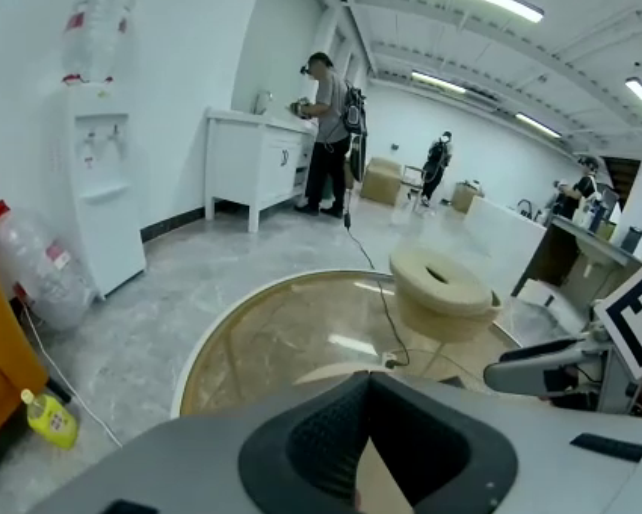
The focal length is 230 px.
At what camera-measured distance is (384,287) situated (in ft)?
1.76

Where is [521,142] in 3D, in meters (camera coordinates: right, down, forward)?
(4.536, -2.774, 3.726)

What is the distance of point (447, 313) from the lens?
1.017 ft

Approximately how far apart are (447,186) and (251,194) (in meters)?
4.80

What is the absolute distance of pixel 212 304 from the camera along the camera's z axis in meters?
1.00

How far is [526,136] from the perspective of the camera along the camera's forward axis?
11.943 ft

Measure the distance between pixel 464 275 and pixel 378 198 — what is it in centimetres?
335.6

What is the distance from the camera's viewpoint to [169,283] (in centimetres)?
106.7

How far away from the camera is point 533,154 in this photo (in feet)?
12.15

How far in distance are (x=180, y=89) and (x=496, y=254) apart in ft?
10.85

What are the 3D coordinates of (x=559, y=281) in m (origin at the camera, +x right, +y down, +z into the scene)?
(2.039, 0.211, 1.312)

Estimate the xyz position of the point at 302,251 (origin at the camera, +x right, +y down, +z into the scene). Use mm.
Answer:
(-128, -37, 1612)

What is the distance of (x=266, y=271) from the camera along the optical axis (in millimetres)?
1322

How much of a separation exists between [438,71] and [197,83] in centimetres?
430.7

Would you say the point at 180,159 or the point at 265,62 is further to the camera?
the point at 265,62

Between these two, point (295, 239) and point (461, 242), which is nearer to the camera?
point (295, 239)

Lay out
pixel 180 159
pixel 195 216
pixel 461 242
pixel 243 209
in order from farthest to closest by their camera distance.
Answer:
1. pixel 461 242
2. pixel 243 209
3. pixel 195 216
4. pixel 180 159

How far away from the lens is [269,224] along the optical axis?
75.22 inches

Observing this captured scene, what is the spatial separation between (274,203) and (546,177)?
20.592 feet

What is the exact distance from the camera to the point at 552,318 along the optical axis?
127.4 cm

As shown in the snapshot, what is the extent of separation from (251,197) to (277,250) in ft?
1.41

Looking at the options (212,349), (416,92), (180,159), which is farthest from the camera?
(416,92)

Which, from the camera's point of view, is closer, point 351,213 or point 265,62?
point 265,62
